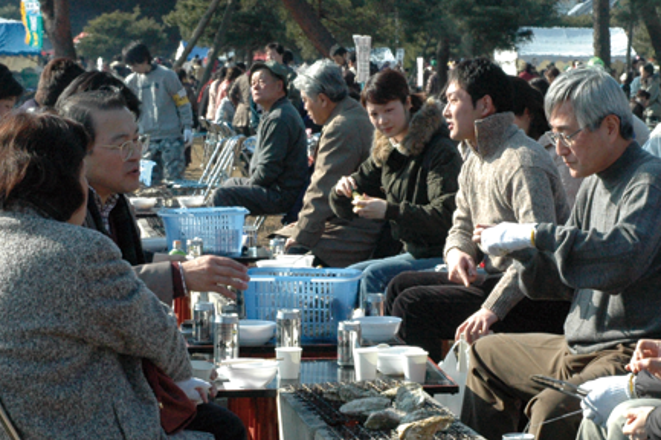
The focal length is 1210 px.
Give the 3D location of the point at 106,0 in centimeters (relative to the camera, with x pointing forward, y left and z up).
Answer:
(5913, 1068, 1043)

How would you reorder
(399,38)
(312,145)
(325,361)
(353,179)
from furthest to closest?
1. (399,38)
2. (312,145)
3. (353,179)
4. (325,361)

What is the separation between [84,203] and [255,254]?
2.91 meters

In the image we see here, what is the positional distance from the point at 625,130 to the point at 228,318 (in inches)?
54.3

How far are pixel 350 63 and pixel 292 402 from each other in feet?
57.9

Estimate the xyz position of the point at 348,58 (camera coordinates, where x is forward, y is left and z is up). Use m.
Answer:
(20.95, -0.32, 2.76)

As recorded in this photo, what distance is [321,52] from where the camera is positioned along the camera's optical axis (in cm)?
2561

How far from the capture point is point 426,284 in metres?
5.30

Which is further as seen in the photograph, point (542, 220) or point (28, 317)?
point (542, 220)

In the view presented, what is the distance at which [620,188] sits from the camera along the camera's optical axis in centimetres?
377

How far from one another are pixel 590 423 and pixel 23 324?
1.67 meters

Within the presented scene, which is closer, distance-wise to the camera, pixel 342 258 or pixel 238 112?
pixel 342 258

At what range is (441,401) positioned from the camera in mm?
4567

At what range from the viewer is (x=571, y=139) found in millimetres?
3761

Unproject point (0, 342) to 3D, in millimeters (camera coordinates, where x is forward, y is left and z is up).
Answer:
(2608, 702, -263)

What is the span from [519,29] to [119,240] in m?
21.6

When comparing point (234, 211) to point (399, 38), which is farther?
point (399, 38)

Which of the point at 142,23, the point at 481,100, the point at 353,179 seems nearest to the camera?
the point at 481,100

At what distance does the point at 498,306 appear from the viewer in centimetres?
447

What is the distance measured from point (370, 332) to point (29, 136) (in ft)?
5.45

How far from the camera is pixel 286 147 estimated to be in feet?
24.9

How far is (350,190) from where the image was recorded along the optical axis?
19.5ft

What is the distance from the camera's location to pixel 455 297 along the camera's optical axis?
197 inches
